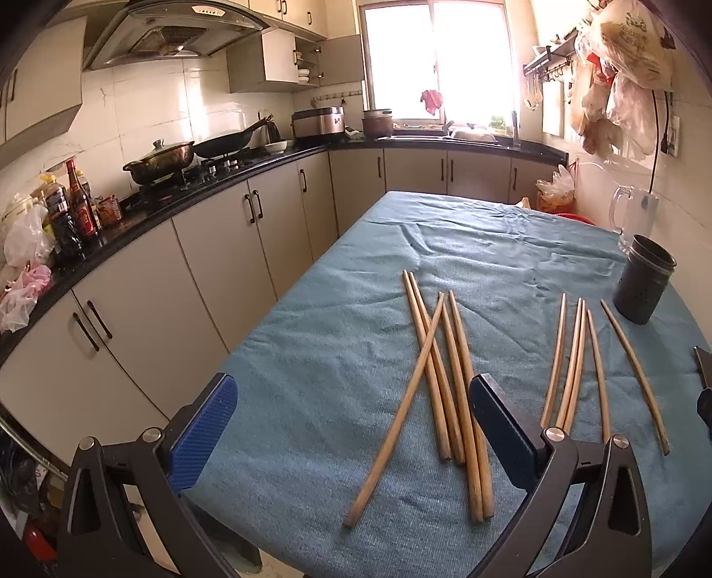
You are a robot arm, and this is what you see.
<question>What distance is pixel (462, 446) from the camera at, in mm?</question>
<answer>Close to 156 mm.</answer>
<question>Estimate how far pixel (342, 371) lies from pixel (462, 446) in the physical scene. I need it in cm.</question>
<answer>It comes to 11.5 cm.</answer>
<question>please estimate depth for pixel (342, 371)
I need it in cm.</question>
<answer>22.6 cm.</answer>
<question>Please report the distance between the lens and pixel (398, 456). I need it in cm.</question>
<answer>About 16.0 cm from the camera.</answer>
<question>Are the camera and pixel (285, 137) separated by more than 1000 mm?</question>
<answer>yes</answer>
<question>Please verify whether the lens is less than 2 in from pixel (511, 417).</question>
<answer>no</answer>
